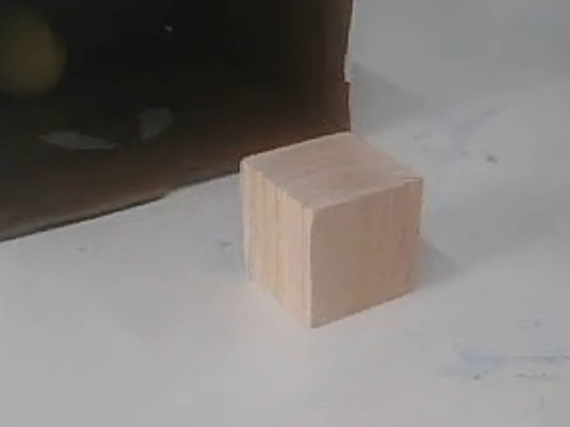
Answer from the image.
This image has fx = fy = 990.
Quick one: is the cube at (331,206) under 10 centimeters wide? Yep.
